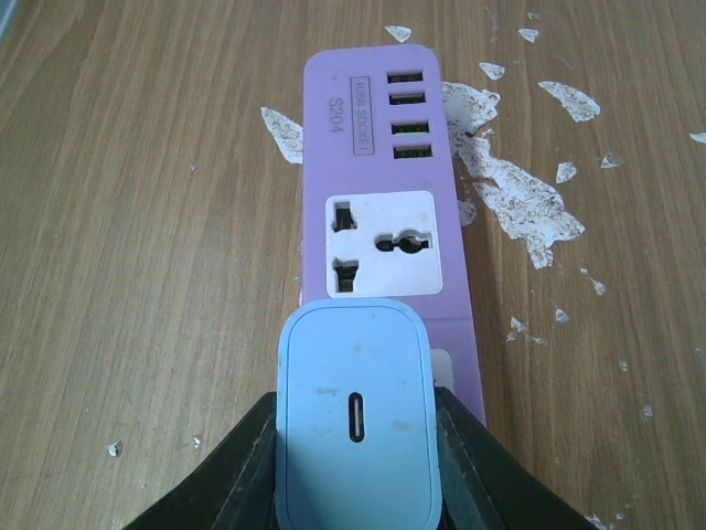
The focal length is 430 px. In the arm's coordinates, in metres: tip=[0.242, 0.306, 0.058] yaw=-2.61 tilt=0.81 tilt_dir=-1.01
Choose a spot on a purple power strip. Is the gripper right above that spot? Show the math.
Purple power strip: at (351, 146)
Spot straight below the gripper: (356, 415)
Error right in the picture ≈ -0.001 m
Error up in the picture ≈ 0.084 m
Picture right, in the arm's axes = (cos(yaw), sin(yaw)) = (cos(-2.61), sin(-2.61)) = (-0.862, -0.507)
Picture up, in the arm's axes = (-sin(yaw), cos(yaw)) = (0.507, -0.862)
Move = error right × picture right + error up × picture up = -0.001 × (-0.862, -0.507) + 0.084 × (0.507, -0.862) = (0.043, -0.072) m
New position = tip + move = (0.242, 0.306) + (0.043, -0.072) = (0.285, 0.234) m
Distance to move = √(0.043² + (-0.072)²) = 0.084 m
Lined up (within 0.02 m)? 0.084 ≥ 0.02, so no
